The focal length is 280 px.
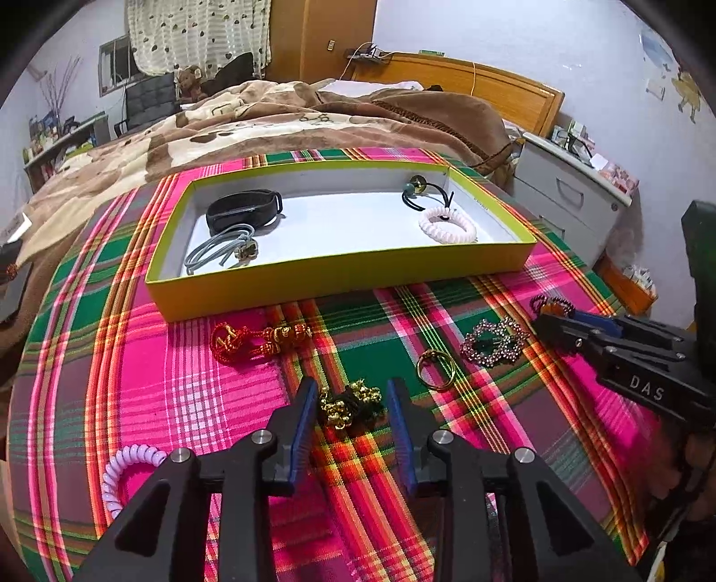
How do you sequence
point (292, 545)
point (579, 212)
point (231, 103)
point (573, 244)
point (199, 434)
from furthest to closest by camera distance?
point (231, 103) → point (573, 244) → point (579, 212) → point (199, 434) → point (292, 545)

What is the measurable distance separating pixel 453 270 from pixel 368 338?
0.267 ft

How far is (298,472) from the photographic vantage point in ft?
0.222

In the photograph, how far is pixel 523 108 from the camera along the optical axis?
790 millimetres

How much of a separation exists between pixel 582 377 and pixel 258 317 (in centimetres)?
22.7

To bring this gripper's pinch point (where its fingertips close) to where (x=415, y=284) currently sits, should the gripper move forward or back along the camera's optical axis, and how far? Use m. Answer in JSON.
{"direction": "forward", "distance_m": 0.054}

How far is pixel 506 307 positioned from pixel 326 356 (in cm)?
13.4

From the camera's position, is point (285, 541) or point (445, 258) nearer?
point (285, 541)

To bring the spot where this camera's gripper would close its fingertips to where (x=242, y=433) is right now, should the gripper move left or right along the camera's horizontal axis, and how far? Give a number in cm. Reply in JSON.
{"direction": "left", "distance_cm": 5.1}

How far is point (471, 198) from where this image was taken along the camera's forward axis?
255mm

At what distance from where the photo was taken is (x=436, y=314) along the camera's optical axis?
16.9cm

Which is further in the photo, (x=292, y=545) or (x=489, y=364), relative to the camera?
(x=489, y=364)

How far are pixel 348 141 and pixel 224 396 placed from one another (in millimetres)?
658

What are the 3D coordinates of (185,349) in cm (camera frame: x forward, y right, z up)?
(13.4, -9.6, -2.1)

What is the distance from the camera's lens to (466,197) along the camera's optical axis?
26.4 centimetres

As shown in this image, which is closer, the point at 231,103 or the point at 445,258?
the point at 445,258

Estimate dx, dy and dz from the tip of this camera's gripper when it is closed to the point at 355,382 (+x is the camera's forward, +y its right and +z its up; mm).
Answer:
(2, 1, 1)

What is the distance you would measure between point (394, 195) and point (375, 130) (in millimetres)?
597

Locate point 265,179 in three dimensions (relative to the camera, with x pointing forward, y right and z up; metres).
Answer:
(0.234, -0.086, 0.128)

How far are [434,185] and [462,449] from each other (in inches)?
10.63

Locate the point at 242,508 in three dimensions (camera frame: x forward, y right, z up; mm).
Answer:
(48, -26, -45)

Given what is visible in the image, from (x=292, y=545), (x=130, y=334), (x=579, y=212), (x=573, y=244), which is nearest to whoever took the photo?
(x=292, y=545)

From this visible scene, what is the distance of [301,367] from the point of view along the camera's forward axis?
0.447 feet

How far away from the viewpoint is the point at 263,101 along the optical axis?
859 mm

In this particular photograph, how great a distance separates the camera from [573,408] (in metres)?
0.128

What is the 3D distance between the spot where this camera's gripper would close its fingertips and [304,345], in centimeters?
3.5

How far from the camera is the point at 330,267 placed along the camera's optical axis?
150mm
